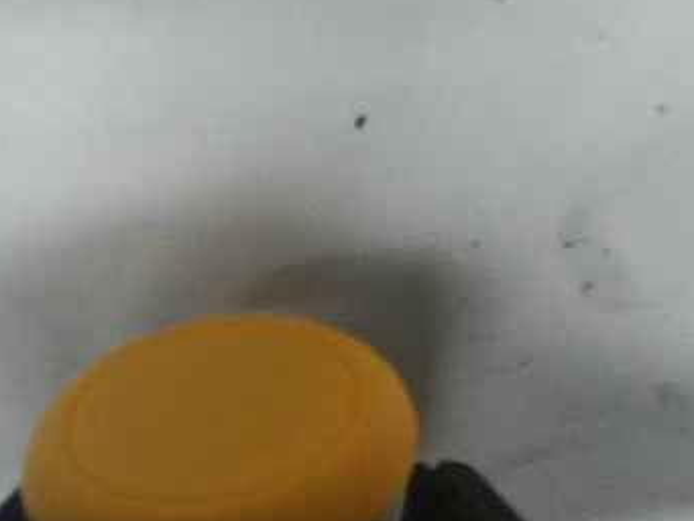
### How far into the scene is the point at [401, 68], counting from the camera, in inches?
4.4 inches

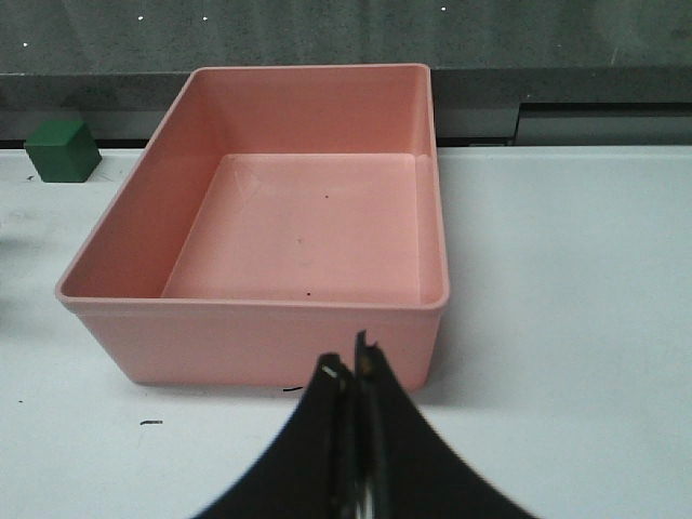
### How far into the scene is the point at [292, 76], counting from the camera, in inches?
20.8 inches

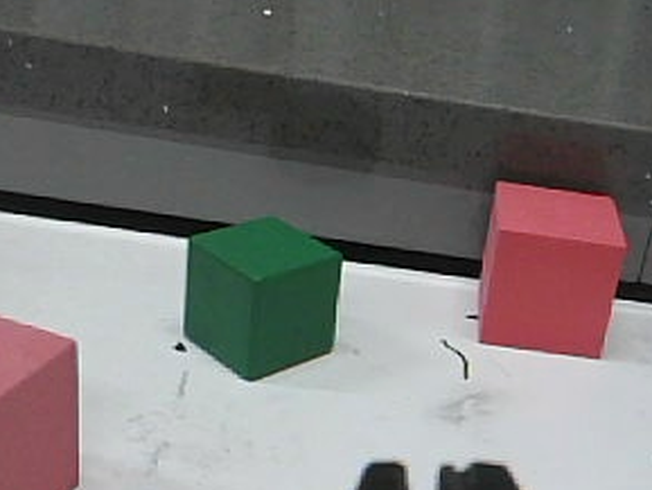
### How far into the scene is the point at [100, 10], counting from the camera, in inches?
24.4 inches

